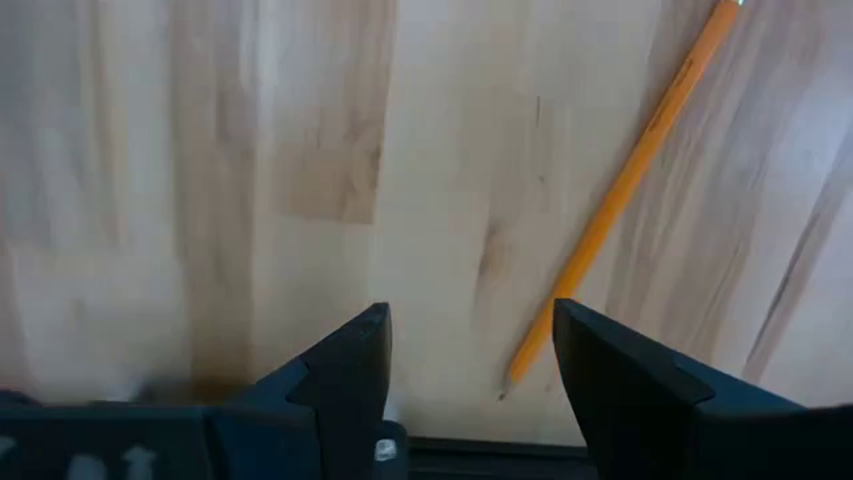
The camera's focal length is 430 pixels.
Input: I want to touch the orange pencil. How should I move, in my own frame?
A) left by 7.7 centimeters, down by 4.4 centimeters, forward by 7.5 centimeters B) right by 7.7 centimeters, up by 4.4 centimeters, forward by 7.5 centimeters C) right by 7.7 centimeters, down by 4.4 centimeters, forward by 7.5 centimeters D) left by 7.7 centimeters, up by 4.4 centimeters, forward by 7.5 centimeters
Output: B
